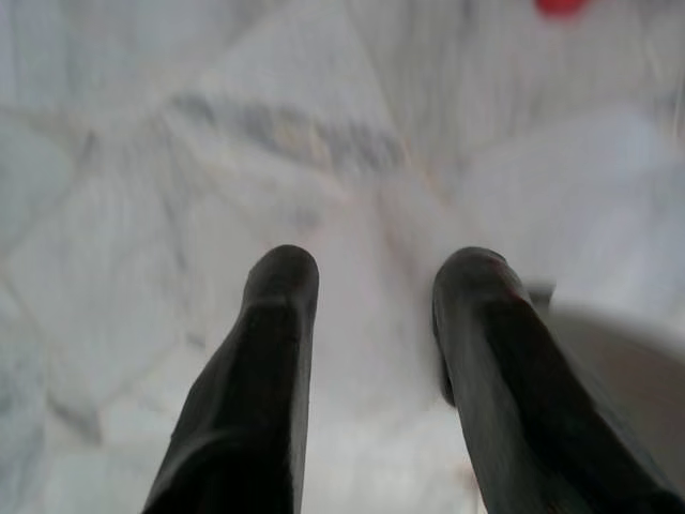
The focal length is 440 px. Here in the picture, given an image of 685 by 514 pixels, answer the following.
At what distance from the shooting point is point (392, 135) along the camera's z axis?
65.3 cm

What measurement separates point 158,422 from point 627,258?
758 millimetres

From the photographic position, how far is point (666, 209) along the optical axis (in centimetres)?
60.9

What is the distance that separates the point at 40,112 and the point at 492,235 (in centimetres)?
79.6

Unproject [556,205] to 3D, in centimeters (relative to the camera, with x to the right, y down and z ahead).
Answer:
(30.1, -7.3, 62.4)

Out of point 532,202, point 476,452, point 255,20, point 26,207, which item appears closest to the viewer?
point 476,452

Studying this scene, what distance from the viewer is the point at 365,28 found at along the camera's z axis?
66.2cm

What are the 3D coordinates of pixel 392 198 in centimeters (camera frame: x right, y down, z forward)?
(6.7, -8.5, 65.1)

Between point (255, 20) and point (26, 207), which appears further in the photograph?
point (26, 207)

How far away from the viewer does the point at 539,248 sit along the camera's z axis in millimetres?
625

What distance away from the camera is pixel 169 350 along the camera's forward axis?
69.8cm

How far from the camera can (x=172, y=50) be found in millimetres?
710

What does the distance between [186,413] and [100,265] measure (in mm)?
764

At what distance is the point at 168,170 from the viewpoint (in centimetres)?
70.2

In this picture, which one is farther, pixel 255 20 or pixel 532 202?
pixel 255 20

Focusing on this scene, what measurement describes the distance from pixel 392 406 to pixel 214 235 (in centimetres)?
38.0

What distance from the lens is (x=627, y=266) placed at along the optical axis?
0.611m

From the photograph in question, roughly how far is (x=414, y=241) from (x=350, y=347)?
0.609ft

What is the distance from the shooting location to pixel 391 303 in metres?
0.649

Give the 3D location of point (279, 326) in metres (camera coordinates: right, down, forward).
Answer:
(-0.011, 0.011, 0.069)

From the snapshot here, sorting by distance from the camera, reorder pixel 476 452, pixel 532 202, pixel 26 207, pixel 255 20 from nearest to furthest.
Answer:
1. pixel 476 452
2. pixel 532 202
3. pixel 255 20
4. pixel 26 207

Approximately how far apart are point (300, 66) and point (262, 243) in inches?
11.05

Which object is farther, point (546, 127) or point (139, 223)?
point (139, 223)
